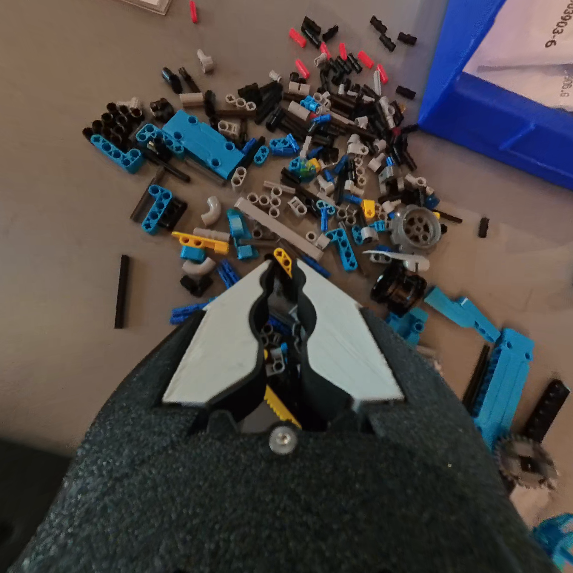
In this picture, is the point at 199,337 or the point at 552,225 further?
the point at 552,225

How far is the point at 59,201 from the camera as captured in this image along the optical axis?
0.524ft

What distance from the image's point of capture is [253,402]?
74 millimetres

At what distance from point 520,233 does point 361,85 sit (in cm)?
18.2

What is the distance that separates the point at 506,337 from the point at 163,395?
22.7cm

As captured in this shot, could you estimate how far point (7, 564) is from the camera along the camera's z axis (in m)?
0.113

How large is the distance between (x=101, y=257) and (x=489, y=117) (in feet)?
0.900

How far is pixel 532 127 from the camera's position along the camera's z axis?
0.511 feet

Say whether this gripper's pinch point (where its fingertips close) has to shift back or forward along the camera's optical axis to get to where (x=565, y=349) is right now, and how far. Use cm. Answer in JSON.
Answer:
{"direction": "forward", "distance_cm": 3.7}

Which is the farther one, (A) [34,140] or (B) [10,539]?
(A) [34,140]

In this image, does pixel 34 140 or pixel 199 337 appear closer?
pixel 199 337

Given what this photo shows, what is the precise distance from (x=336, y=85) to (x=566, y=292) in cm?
25.5

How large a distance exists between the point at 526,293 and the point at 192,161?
27.7 cm

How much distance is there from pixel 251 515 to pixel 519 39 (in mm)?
276

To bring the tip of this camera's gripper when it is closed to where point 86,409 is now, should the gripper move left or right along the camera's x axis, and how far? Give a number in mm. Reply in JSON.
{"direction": "left", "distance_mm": 119}

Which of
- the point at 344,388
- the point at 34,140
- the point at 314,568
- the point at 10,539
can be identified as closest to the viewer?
the point at 314,568

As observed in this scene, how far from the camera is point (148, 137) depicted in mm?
166

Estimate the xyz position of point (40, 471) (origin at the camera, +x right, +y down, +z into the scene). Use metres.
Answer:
(-0.130, 0.098, 0.127)

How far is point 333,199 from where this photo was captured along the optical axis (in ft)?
0.594

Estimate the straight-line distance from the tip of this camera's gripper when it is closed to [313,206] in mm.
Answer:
54

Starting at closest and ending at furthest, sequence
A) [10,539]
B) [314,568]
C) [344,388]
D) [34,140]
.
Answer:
[314,568] → [344,388] → [10,539] → [34,140]

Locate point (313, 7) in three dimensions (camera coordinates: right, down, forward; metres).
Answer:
(0.023, -0.241, 0.208)

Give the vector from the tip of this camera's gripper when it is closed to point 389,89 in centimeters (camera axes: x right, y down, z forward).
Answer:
(8.9, -15.4, 5.4)

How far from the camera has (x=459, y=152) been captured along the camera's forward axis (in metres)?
0.205

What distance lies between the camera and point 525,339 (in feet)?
0.584

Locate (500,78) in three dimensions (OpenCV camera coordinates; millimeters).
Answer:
(157, -153, 176)

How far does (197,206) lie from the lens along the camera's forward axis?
171 millimetres
